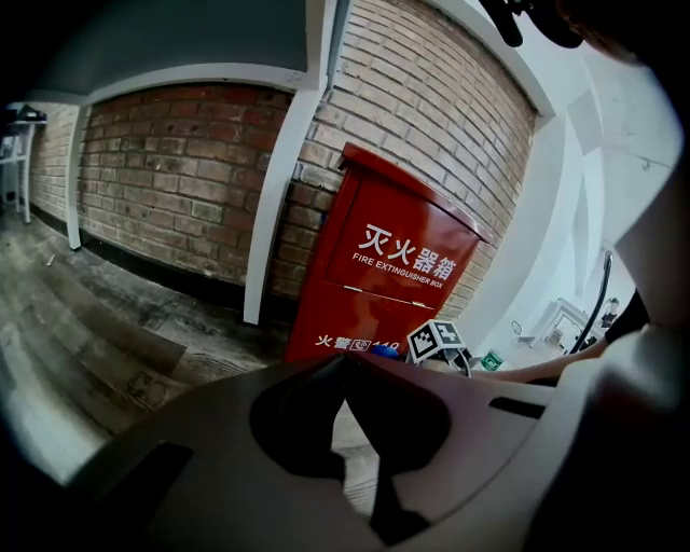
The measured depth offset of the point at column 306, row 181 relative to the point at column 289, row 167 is 7.6 cm.
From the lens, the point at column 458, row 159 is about 43.0 cm away.
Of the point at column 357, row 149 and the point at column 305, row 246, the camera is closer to the point at column 357, row 149.
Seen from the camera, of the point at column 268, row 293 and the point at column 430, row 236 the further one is the point at column 268, row 293.
